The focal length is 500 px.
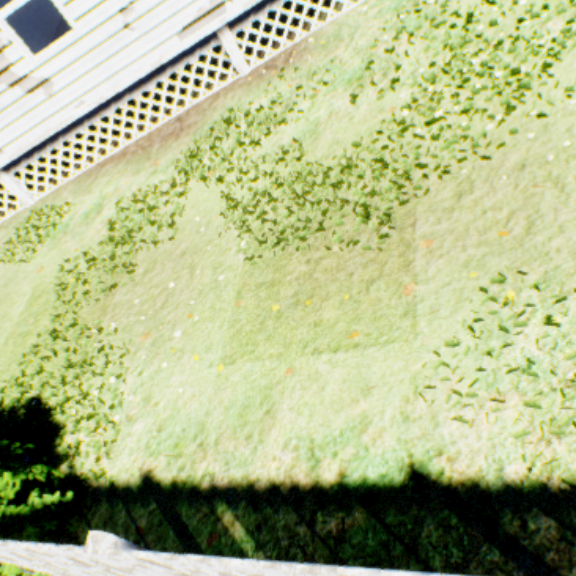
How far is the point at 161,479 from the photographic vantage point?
445 cm

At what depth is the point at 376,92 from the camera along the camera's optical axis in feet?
22.9

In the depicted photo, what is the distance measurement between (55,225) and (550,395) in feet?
27.3

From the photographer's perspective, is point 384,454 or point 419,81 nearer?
point 384,454

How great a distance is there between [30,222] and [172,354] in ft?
18.7

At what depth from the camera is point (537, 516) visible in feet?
10.0

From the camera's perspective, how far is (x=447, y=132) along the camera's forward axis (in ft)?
18.9

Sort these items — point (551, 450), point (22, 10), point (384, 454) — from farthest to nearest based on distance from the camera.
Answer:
point (22, 10) > point (384, 454) > point (551, 450)

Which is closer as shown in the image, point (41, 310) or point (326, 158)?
point (326, 158)

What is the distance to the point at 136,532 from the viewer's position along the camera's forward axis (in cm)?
419

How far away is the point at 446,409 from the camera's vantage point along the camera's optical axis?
3.73 metres

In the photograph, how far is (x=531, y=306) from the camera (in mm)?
3963

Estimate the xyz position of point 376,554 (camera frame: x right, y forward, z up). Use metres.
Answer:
(0.59, 3.29, -1.80)

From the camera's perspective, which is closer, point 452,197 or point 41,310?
point 452,197

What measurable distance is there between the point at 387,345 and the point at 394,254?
105 cm

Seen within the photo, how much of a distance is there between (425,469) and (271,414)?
1.42 m

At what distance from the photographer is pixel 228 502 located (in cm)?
401

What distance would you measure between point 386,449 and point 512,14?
5849mm

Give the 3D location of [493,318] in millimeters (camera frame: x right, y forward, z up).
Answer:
(1624, 4053, -257)

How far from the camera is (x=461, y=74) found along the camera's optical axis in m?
6.32

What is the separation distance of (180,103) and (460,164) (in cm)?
641

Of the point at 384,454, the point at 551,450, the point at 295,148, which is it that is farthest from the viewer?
the point at 295,148

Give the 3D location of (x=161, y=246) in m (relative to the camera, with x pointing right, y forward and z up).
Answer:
(-1.77, 6.97, 0.56)
